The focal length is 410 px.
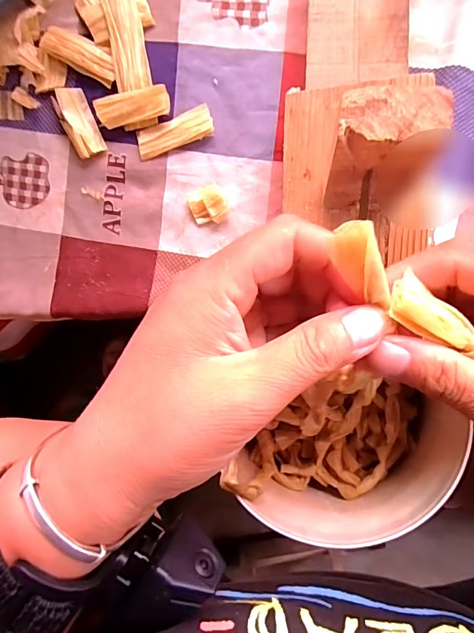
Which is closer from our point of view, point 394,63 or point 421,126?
point 421,126

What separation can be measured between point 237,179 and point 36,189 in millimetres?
156

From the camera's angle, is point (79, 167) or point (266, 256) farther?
point (79, 167)

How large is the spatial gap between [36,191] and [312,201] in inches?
8.35

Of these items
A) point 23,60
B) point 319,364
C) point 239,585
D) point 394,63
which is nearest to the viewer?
point 319,364

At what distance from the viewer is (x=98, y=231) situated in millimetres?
311

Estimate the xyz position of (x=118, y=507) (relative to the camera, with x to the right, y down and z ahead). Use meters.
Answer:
(-0.041, 0.067, 0.144)

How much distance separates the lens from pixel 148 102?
289 millimetres

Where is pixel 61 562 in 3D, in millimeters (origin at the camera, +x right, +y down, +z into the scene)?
(-64, 89, 149)

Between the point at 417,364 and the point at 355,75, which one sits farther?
the point at 355,75

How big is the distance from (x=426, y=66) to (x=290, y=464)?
419 mm

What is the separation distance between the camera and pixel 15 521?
155 millimetres

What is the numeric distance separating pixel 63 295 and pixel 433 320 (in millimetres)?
262

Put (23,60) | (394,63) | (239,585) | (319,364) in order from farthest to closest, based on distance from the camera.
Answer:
(23,60) > (394,63) > (239,585) > (319,364)

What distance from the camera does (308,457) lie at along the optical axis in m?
0.518

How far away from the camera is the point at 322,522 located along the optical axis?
44.6cm

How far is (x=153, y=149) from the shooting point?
29.9 cm

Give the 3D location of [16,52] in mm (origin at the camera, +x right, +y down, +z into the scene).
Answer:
(-161, -192, 300)

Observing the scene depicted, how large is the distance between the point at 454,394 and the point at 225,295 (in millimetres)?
90

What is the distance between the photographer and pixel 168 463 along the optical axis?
0.138 m

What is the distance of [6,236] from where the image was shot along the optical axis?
322 mm

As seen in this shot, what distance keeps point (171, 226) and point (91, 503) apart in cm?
20.6

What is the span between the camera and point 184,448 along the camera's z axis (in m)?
0.136
